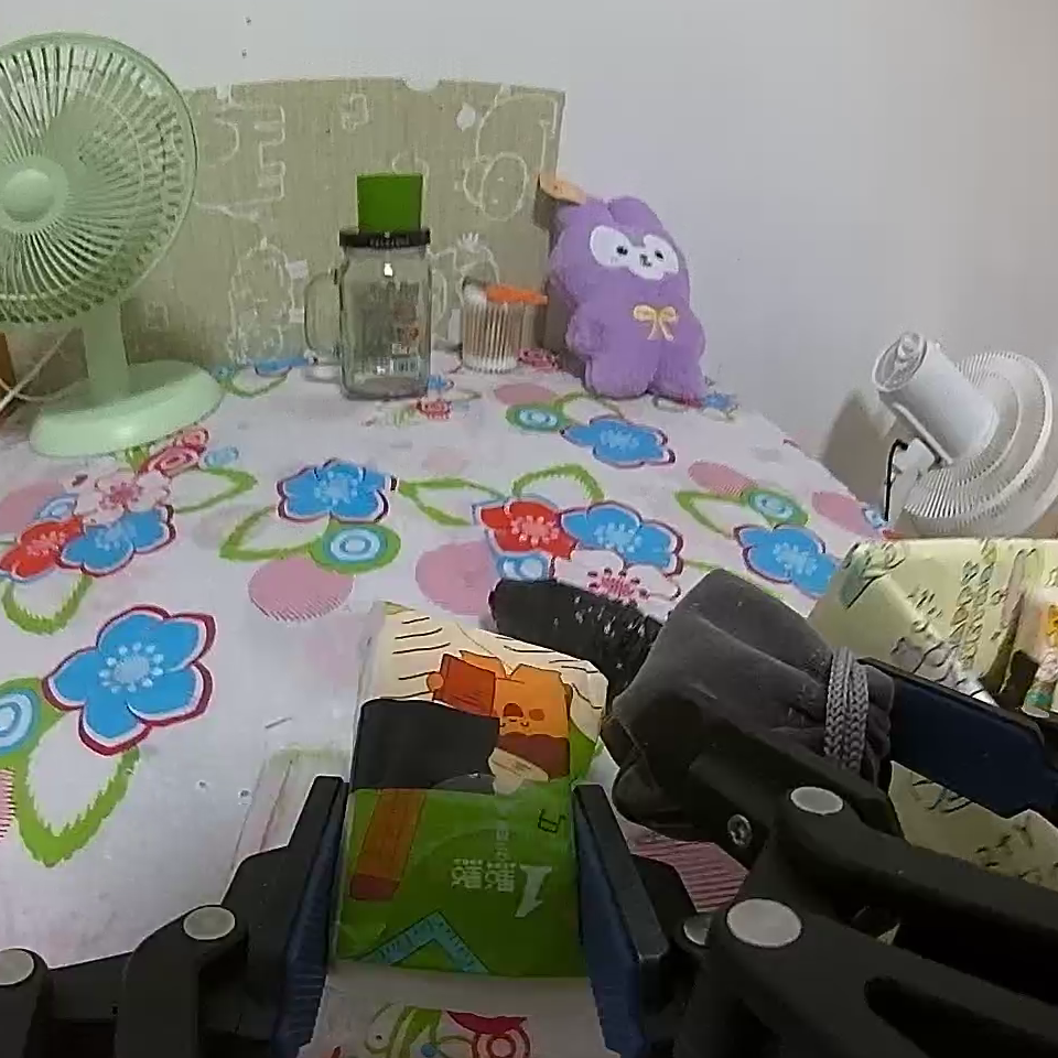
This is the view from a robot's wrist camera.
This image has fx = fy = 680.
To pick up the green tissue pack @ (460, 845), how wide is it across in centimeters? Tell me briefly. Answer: The green tissue pack @ (460, 845) measures 3.6 cm across.
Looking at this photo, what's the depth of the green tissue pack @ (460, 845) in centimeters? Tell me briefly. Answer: The green tissue pack @ (460, 845) has a depth from the camera of 10.1 cm.
